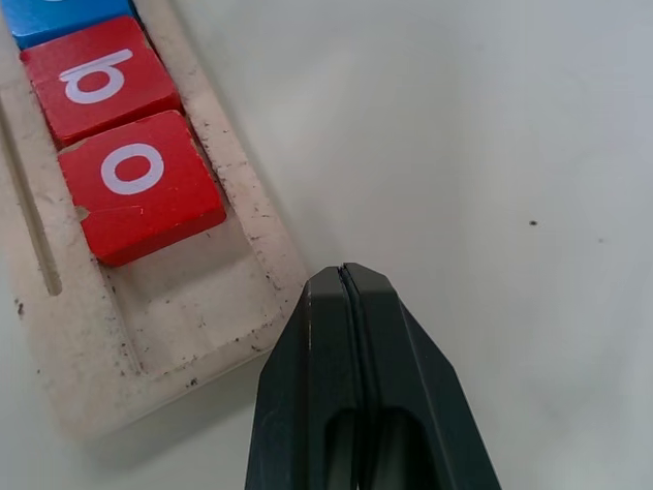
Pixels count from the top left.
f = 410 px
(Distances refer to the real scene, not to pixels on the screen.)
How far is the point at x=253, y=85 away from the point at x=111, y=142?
5.1 centimeters
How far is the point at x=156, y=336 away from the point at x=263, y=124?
7.2 centimeters
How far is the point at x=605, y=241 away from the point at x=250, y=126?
11.8 centimeters
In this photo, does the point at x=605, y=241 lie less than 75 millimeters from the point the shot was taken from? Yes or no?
no
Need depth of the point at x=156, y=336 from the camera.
10.0 centimeters
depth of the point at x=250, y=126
13.0 centimeters
